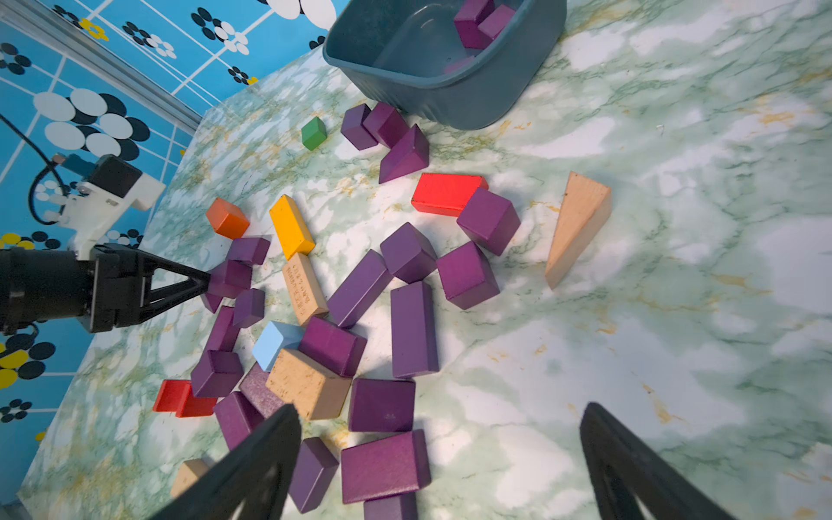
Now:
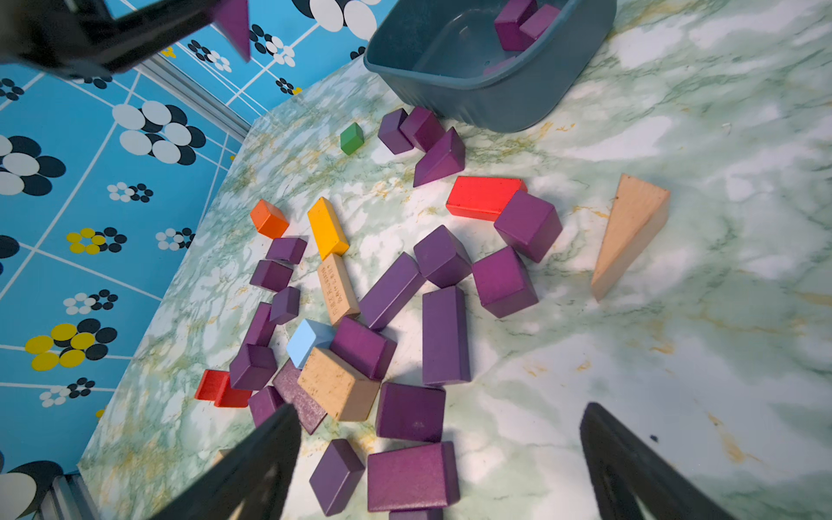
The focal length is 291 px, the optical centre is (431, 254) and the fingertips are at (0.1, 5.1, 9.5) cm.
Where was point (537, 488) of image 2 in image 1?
[500, 463]
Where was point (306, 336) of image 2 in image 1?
[273, 338]
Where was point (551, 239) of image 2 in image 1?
[511, 233]
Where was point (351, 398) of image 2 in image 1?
[322, 396]
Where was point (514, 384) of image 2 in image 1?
[478, 370]
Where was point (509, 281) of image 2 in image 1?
[472, 274]
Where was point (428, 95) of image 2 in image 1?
[390, 91]
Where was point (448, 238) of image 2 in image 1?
[414, 235]
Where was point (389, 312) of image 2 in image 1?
[358, 309]
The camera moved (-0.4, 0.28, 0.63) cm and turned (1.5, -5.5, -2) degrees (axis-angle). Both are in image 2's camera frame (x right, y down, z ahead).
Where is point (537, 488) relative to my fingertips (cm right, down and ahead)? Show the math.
In image 1: (500, 463)
Lens distortion: small, but non-square pixels can throw off triangulation
Depth ≈ 15.0 cm
Right of the camera ≈ 5.4 cm
Down from the camera ≈ 11.3 cm
From the fingertips = (right, down, depth) − fingertips = (5.4, 11.3, 15.0) − (0.1, 5.1, 9.5) = (5.3, 6.2, 5.5) cm
If I closed now, would that point be between the fingertips? no
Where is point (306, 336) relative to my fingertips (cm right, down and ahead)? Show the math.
In image 1: (273, 338)
Lens distortion: small
With the camera's turn undone = (273, 338) rotated by (-1.5, 5.5, 2) degrees = (304, 337)
Parallax in x = 304 − 306 = -2 px, too small to triangulate
Depth ≈ 24.5 cm
Right of the camera ≈ -10.6 cm
Down from the camera ≈ 6.5 cm
From the fingertips = (right, down, depth) − fingertips = (-10.6, 6.5, 24.5) − (0.1, 5.1, 9.5) = (-10.7, 1.4, 15.0) cm
If I closed now, would that point be between the fingertips? no
